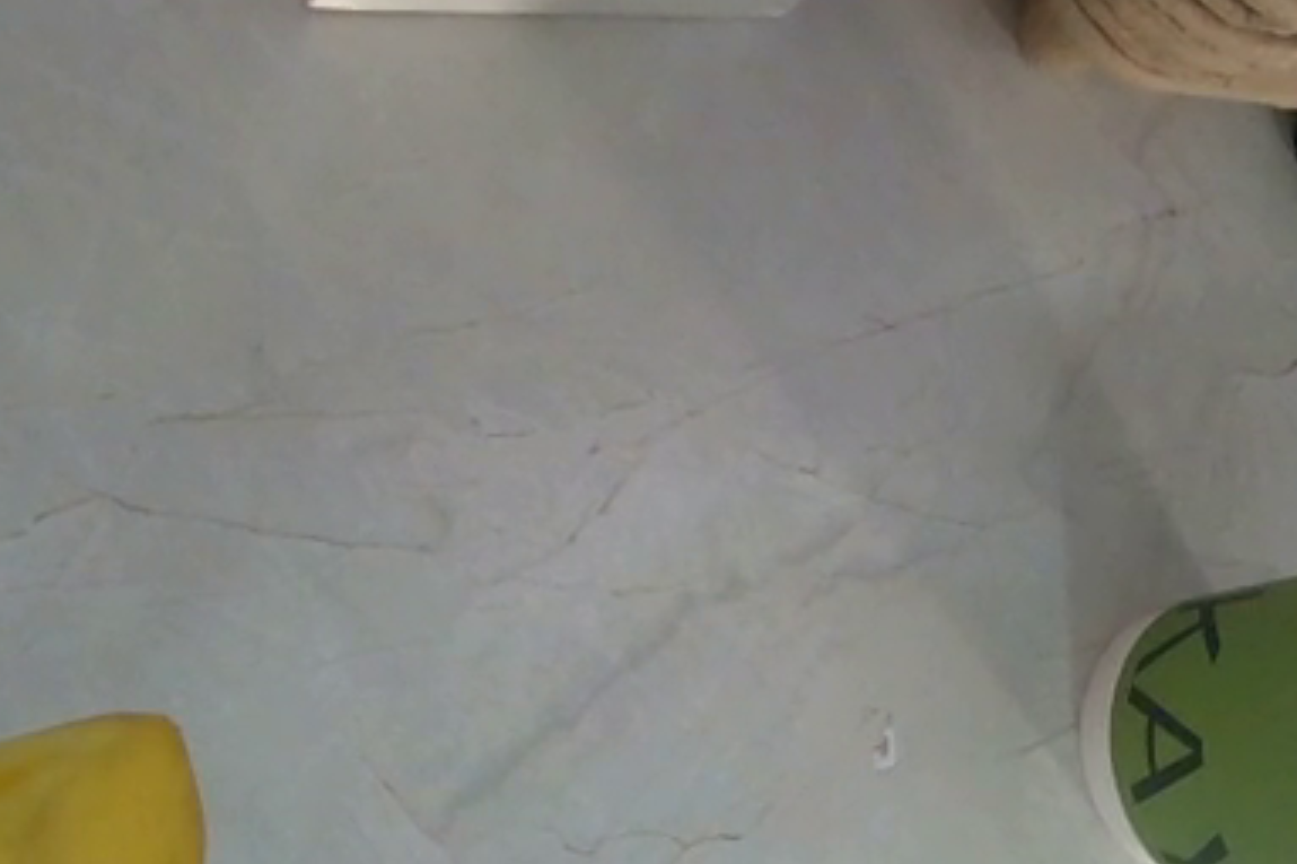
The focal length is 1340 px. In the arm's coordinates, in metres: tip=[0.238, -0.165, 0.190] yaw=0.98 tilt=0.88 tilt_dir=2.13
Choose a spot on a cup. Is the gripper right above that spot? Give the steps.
Cup: at (1234, 713)
Going straight down, the gripper lands at: (353, 748)
Error right in the picture ≈ 0.153 m
Error up in the picture ≈ 0.005 m
Picture right, in the arm's axes = (cos(yaw), sin(yaw)) = (cos(0.98), sin(0.98)) = (0.557, 0.830)
Picture up, in the arm's axes = (-sin(yaw), cos(yaw)) = (-0.830, 0.557)
Move = error right * picture right + error up * picture up = 0.153 * (0.557, 0.830) + 0.005 * (-0.830, 0.557) = (0.081, 0.130) m
Target = tip + move = (0.238, -0.165) + (0.081, 0.130) = (0.319, -0.035) m
Length of the move = sqrt(0.081^2 + 0.130^2) = 0.153 m
Lined up (within 0.02 m)? 0.153 >= 0.02, so no
